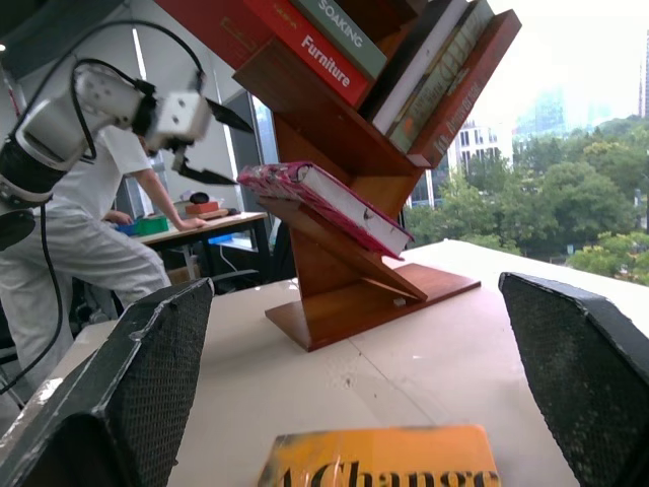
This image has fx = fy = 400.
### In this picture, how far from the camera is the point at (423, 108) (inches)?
approximately 18.1 inches

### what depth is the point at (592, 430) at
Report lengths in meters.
approximately 0.068 meters

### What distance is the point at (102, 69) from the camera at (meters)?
approximately 0.411 meters

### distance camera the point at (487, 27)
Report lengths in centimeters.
approximately 47.3 centimeters

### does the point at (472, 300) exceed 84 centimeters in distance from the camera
no

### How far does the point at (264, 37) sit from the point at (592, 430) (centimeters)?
approximately 42.5 centimeters

